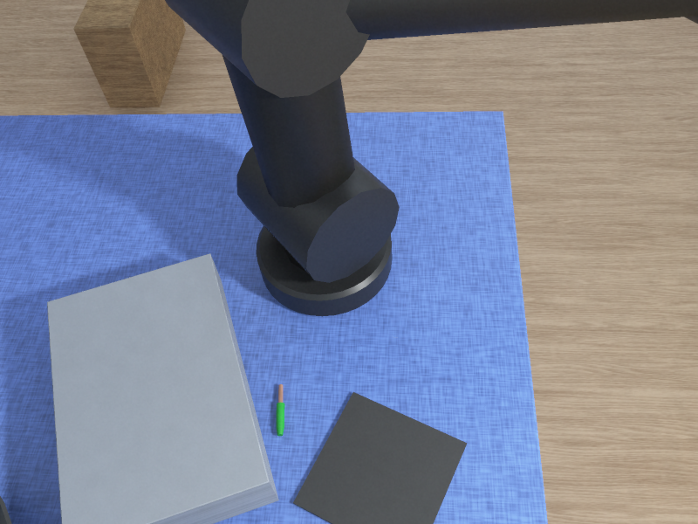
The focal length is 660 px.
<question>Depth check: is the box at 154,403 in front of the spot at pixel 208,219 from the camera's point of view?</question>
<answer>yep</answer>
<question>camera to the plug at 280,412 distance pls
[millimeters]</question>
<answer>559</answer>
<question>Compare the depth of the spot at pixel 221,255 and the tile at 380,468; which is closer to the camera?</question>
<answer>tile at 380,468</answer>
